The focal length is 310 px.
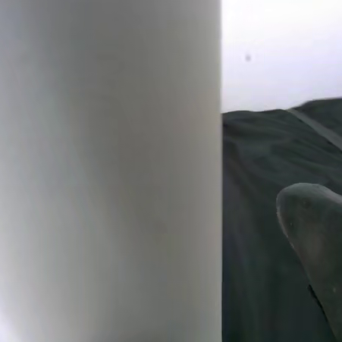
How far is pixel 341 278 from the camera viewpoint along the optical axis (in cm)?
6.7

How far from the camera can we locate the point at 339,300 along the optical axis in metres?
0.07

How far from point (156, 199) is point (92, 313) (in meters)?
0.03

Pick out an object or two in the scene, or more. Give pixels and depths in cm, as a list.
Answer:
- leg (77,165): 5.3 cm

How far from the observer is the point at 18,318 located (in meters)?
0.06

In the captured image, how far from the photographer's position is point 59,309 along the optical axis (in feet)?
0.20

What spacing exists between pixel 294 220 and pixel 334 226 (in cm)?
1.7

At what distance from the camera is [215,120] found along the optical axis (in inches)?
2.90

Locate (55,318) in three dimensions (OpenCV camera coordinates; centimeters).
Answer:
(-2.3, 3.0, 6.1)

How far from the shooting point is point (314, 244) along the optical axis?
0.252 feet

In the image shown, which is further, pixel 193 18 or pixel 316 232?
pixel 316 232

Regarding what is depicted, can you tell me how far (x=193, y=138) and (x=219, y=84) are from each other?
3.6 centimetres

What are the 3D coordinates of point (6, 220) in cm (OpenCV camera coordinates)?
(-2.9, 0.9, 5.3)

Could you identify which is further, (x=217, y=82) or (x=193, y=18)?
(x=217, y=82)

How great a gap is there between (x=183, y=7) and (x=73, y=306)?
0.06 meters

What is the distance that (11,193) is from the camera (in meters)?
0.05

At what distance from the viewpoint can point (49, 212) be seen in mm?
54
